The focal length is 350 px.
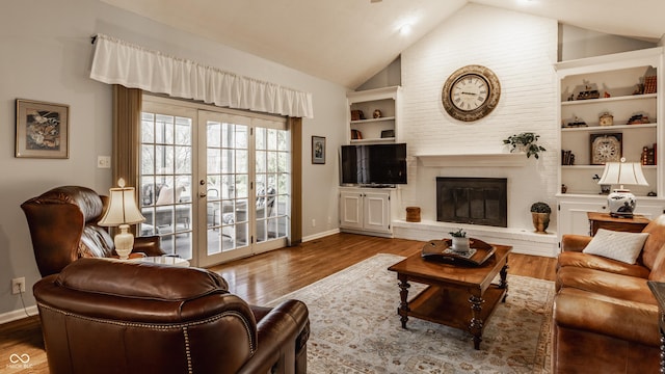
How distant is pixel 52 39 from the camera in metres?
3.07

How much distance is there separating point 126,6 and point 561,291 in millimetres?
4466

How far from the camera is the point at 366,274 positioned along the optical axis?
410 centimetres

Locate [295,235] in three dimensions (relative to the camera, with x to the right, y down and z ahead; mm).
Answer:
(-598, 783, 5703)

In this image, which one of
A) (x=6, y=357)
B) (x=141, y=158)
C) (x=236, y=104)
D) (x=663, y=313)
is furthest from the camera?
(x=236, y=104)

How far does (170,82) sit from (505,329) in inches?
157

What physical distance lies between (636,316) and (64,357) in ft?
7.46

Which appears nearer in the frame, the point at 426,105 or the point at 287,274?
the point at 287,274

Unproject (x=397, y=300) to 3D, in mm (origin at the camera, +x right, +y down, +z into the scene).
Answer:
(605, 1059, 3277)

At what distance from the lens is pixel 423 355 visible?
2330 millimetres

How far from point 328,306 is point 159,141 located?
2.60m

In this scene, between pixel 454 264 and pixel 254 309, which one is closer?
pixel 254 309

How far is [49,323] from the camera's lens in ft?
3.57

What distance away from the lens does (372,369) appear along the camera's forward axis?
219 centimetres

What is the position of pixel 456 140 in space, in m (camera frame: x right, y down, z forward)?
(2.12, -0.79, 6.02)

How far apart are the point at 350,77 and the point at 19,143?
504cm

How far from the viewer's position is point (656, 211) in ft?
14.4

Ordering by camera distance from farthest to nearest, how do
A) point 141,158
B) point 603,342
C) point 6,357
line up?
point 141,158, point 6,357, point 603,342

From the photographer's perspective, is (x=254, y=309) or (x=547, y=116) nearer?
(x=254, y=309)

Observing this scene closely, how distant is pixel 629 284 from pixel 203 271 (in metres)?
2.72

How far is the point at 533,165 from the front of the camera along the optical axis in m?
5.39

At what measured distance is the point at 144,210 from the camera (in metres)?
3.84

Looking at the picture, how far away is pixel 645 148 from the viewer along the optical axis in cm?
466
